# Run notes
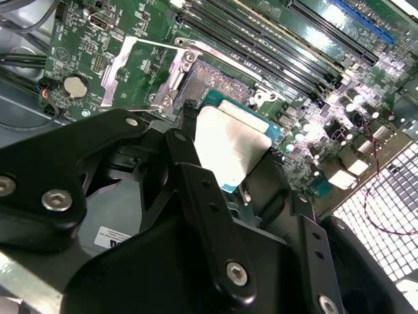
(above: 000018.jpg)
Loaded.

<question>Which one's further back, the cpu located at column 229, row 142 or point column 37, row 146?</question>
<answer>the cpu located at column 229, row 142</answer>
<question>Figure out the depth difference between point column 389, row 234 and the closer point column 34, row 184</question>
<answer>15.8cm</answer>
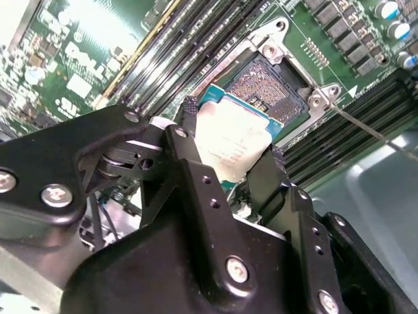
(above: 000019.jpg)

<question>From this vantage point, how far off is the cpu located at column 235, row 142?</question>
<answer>14.6cm</answer>
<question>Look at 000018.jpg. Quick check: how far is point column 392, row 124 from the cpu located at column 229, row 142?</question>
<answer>19.7cm</answer>
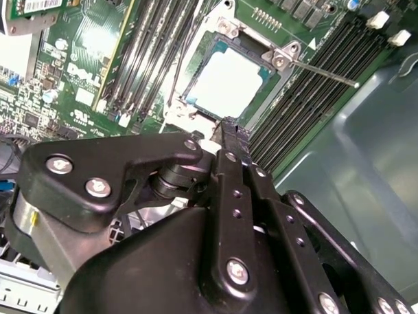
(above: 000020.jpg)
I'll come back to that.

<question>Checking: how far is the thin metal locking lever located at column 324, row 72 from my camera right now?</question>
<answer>15.8cm</answer>
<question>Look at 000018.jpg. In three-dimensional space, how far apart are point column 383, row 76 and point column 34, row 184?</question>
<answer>27.3cm</answer>
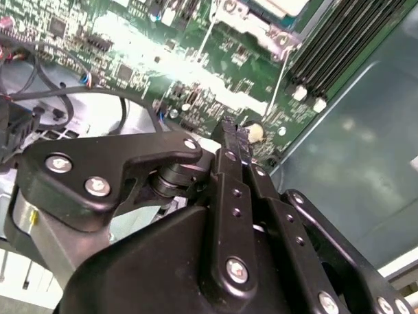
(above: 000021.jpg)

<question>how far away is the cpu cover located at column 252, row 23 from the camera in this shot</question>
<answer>19.7cm</answer>
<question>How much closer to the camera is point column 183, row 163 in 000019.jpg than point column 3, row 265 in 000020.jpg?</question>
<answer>13.9cm</answer>
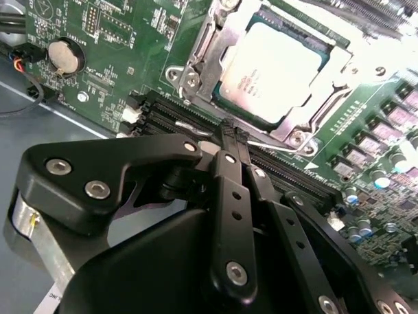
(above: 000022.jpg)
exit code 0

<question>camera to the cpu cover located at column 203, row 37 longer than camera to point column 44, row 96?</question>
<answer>no</answer>
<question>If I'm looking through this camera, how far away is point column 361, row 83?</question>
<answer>14.0cm</answer>
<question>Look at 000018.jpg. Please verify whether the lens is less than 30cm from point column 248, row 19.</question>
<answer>yes</answer>
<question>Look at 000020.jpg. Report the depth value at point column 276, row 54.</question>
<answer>19.4cm</answer>
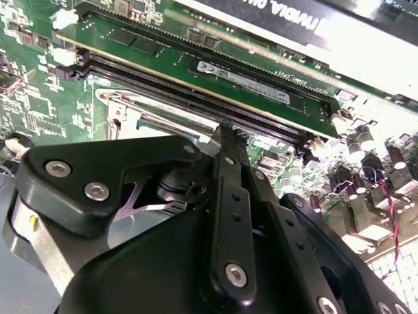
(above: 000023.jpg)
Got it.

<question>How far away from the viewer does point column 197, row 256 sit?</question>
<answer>7.1cm</answer>
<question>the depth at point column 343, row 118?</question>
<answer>13.7cm</answer>
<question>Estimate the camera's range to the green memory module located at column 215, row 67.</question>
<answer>13.2cm</answer>
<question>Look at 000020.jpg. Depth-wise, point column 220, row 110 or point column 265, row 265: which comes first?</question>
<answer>point column 265, row 265</answer>
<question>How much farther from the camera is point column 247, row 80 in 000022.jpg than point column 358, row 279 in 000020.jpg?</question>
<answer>5.8cm</answer>
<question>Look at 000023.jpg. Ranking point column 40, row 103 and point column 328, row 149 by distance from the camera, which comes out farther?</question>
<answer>point column 40, row 103</answer>
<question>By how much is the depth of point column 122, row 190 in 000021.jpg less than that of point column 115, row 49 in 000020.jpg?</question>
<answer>9.3cm</answer>
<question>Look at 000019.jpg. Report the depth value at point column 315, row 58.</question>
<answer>16.6cm</answer>
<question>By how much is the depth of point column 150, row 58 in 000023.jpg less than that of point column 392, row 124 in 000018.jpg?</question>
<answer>13.4cm</answer>
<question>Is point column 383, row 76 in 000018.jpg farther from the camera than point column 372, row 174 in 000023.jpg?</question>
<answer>yes</answer>
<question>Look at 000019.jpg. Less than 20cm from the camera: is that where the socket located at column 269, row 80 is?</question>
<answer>yes</answer>
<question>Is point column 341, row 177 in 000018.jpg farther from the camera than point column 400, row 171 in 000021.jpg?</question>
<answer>yes</answer>
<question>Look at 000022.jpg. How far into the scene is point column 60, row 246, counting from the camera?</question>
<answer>6.4cm</answer>
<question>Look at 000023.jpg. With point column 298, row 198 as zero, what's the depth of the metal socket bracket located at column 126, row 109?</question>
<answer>4.6cm</answer>
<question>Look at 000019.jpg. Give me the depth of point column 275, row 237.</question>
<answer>9.0cm</answer>
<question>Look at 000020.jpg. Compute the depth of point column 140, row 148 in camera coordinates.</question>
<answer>9.5cm</answer>
